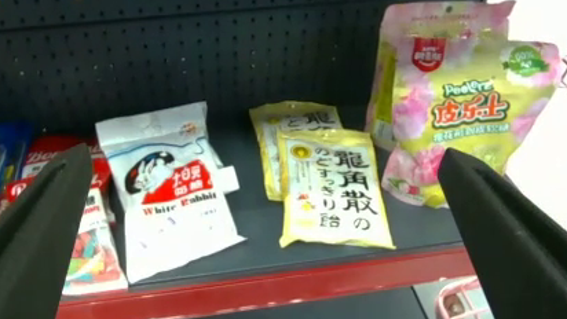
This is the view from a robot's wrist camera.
Which is the far one, the surface at (x=114, y=98) or the surface at (x=536, y=107)? Tell me briefly.
Answer:
The surface at (x=114, y=98) is the farther one.
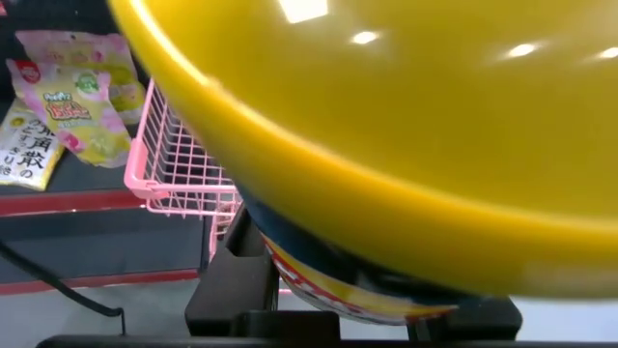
Which is the far one, the surface at (x=70, y=112) or the surface at (x=145, y=215)? Tell me briefly.
Answer:
The surface at (x=145, y=215) is the farther one.
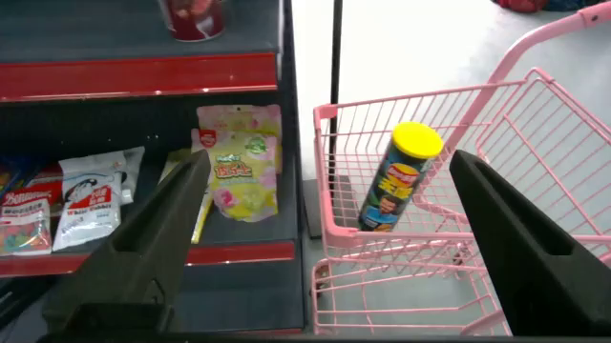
Which is the far one, the surface at (x=595, y=42) or the surface at (x=308, y=267)? Tell me briefly.
Answer:
The surface at (x=595, y=42) is the farther one.
